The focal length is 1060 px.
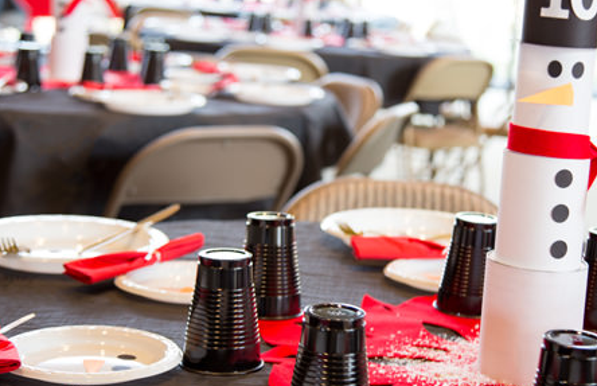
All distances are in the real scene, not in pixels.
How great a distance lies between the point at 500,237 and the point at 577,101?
0.16 m

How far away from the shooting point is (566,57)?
1003 millimetres

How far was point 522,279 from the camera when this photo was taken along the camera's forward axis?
1041 millimetres

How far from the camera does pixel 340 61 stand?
503 centimetres

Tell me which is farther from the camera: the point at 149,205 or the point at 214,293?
the point at 149,205

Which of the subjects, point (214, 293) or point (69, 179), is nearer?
point (214, 293)

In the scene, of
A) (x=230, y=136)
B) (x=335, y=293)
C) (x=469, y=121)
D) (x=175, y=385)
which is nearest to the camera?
(x=175, y=385)

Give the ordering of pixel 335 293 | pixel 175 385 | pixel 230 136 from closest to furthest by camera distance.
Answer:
pixel 175 385 → pixel 335 293 → pixel 230 136

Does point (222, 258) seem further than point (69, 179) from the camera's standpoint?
No

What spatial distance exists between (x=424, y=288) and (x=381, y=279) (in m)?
0.08

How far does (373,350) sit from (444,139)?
13.3ft

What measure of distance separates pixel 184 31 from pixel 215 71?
1.86m

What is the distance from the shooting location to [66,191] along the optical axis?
273cm

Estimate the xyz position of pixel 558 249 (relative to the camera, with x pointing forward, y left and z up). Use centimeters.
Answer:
(103, -25, -6)

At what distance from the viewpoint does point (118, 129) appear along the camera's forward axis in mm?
2710

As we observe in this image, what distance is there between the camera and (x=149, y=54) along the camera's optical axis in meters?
3.12

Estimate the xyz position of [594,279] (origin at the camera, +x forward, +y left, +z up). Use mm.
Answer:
(1256, -353, -102)

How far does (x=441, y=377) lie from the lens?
110 centimetres

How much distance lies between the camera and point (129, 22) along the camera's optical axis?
6809 mm

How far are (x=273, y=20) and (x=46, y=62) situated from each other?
2.84 meters

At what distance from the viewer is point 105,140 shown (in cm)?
270

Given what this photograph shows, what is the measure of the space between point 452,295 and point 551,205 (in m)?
0.31

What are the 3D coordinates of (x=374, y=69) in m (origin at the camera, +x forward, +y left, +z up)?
(5.06, -0.36, 0.59)
